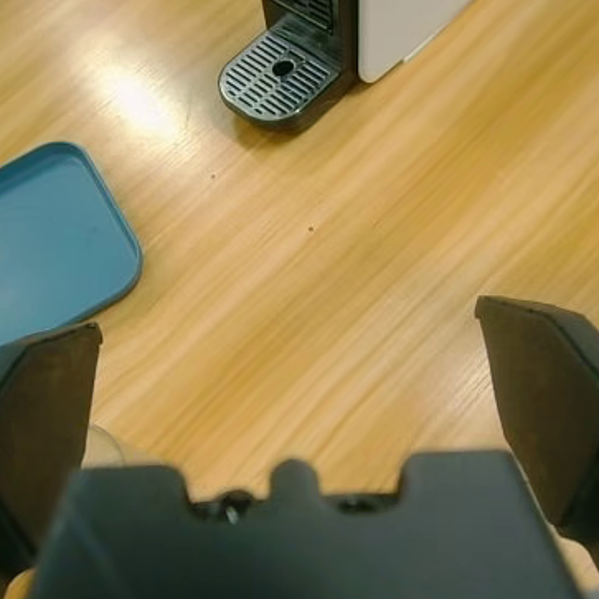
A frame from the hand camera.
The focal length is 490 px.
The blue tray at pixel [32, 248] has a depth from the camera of 401 millimeters.
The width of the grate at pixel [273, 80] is 73 millimeters.
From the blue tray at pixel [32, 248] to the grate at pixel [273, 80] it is 239 millimeters.
